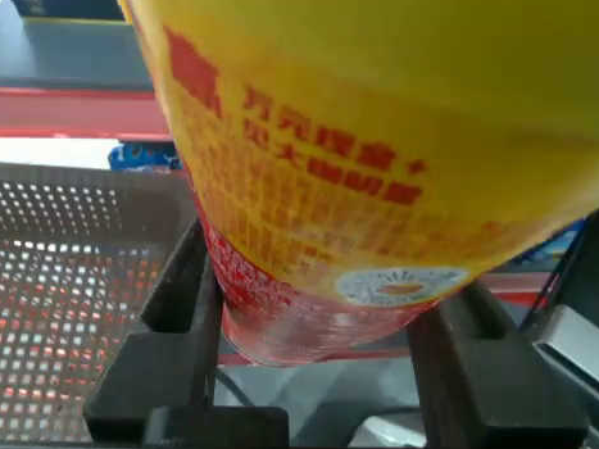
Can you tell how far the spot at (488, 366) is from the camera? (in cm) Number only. 7.2
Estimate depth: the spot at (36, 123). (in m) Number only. 0.324
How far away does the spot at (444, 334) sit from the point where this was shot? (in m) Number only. 0.079
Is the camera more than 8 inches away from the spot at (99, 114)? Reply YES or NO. YES
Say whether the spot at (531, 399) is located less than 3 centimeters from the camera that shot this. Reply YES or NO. NO
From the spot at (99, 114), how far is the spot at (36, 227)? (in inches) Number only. 4.6
